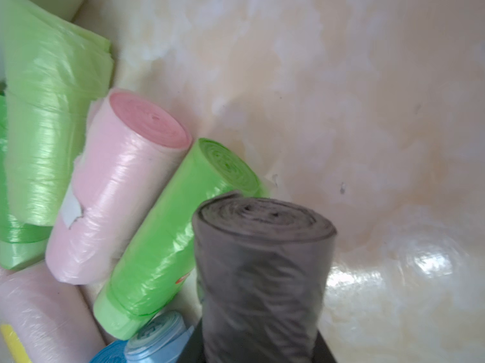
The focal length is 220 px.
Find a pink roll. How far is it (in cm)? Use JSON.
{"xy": [138, 142], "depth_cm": 11.0}
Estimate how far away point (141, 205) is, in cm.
13.8
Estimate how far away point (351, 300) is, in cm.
13.0
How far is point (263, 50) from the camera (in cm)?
12.4
